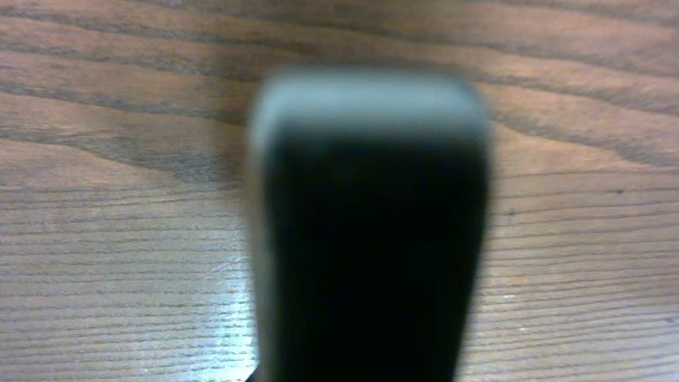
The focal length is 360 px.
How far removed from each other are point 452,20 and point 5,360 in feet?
0.681

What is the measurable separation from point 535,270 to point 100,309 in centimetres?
17.3

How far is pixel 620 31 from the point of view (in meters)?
0.140

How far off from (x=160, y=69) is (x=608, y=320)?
0.210m

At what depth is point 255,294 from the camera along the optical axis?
0.137 meters

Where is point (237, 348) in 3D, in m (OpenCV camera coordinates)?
(-0.021, 0.033, 0.075)

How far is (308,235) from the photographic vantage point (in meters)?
0.132

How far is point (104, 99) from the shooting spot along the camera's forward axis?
12.3cm

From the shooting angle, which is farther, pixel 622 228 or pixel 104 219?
pixel 622 228

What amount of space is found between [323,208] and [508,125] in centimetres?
7.8

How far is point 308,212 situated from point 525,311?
0.339 ft

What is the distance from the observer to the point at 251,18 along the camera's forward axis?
0.124 meters

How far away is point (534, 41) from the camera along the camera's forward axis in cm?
13.6

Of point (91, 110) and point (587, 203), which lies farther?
point (587, 203)

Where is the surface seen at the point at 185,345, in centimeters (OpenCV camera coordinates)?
(-6.0, 6.1, 14.0)

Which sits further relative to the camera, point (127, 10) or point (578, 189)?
point (578, 189)

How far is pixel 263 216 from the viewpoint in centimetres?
13.1

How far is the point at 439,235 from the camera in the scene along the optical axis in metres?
0.142

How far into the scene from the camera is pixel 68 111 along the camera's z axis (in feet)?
0.400

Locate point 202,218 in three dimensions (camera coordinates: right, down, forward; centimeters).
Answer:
(-5.1, 1.0, 13.3)

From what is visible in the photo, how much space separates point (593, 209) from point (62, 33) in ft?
0.685
